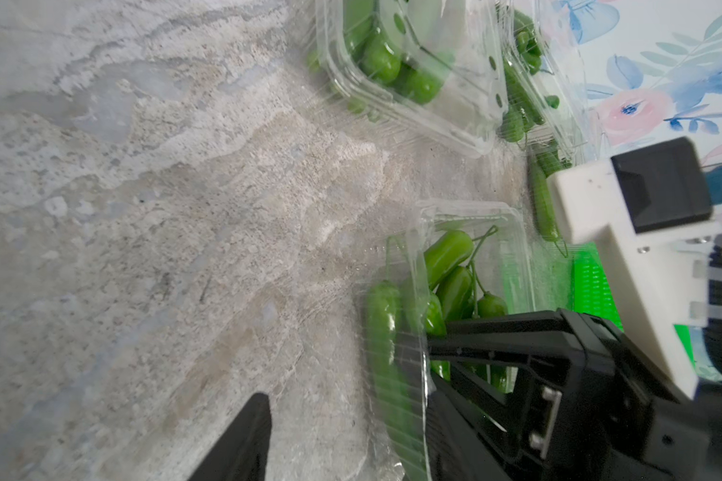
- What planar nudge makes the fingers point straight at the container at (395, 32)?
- 1.8 centimetres to the right; 9.4 centimetres up
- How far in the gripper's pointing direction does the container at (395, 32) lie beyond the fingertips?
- Approximately 7.6 centimetres
